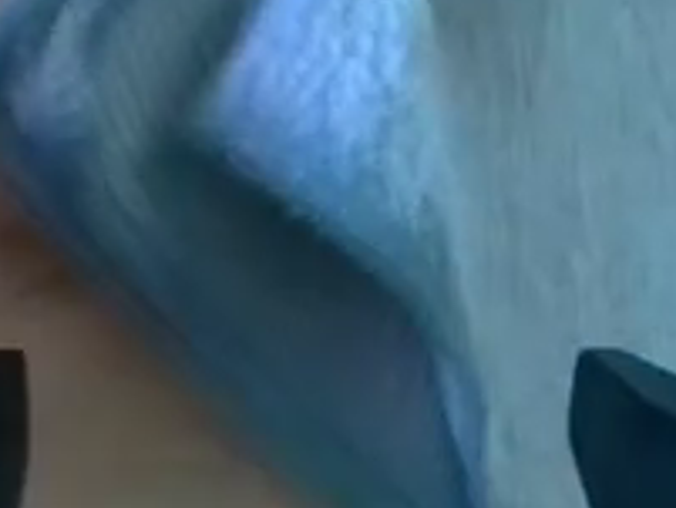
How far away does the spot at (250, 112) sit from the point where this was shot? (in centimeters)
11.9 centimeters
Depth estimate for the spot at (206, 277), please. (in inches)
4.8 inches
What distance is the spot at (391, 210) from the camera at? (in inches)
4.9 inches
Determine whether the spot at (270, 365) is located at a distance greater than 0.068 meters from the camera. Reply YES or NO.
YES
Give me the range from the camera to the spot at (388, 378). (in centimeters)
13.9 centimeters
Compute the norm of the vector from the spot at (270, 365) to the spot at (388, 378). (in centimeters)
1.8 centimeters
